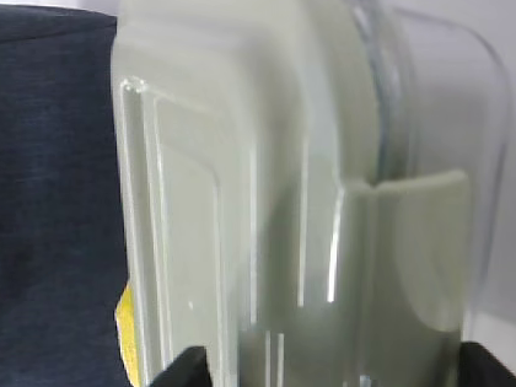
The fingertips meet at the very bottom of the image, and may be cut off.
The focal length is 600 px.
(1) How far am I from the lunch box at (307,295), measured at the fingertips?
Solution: about 1.1 inches
